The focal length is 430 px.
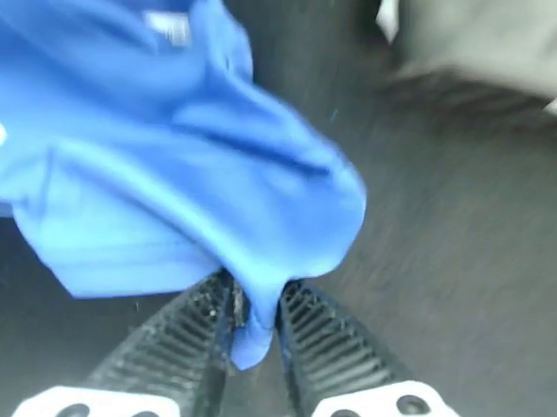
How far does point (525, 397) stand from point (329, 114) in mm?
205

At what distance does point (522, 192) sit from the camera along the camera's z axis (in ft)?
0.729

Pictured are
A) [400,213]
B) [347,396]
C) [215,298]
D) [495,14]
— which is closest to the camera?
[347,396]

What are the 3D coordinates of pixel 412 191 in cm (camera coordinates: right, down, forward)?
(7.0, -0.9, 22.3)

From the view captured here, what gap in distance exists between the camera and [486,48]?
161 mm

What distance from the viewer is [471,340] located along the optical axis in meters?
0.243

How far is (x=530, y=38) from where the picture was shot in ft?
0.537

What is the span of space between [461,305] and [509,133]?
97 millimetres

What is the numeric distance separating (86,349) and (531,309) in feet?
0.831

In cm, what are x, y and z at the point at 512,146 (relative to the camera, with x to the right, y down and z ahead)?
(12.0, -3.2, 21.6)

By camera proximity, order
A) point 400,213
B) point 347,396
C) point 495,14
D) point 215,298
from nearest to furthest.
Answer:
point 347,396
point 215,298
point 495,14
point 400,213

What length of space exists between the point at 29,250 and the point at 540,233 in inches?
10.81

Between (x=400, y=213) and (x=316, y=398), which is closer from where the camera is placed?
(x=316, y=398)

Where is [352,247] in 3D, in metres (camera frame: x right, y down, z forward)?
(0.040, 0.021, 0.231)

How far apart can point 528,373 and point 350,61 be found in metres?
0.206

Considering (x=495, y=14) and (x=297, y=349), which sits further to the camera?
(x=495, y=14)

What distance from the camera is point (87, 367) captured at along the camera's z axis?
9.82 inches

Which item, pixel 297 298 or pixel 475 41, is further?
pixel 475 41

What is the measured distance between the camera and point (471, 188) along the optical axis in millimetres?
222

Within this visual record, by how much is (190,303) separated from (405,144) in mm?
149

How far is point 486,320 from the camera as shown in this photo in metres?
0.240

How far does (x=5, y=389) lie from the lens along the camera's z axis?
0.252 metres

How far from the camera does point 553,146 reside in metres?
0.216
